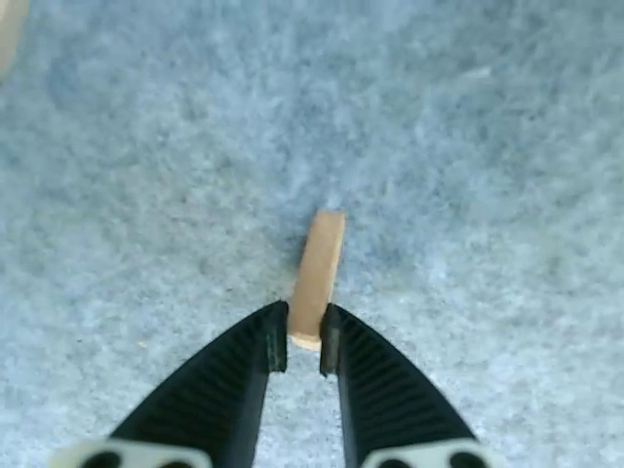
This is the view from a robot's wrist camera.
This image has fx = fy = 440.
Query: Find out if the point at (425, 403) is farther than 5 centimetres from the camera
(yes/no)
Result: yes
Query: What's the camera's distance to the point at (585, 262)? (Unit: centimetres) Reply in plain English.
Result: The point at (585, 262) lies at roughly 12.3 centimetres from the camera.
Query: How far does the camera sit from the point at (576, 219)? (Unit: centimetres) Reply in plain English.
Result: Along the camera's viewing axis, the point at (576, 219) is 11.8 centimetres out.
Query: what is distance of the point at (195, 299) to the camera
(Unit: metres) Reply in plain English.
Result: The point at (195, 299) is at a depth of 0.136 metres.
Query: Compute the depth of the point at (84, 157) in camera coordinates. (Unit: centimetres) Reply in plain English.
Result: From the lens, the point at (84, 157) is about 11.8 centimetres away.
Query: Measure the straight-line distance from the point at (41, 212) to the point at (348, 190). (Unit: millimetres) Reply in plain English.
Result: The Euclidean distance from the point at (41, 212) to the point at (348, 190) measures 87 millimetres.
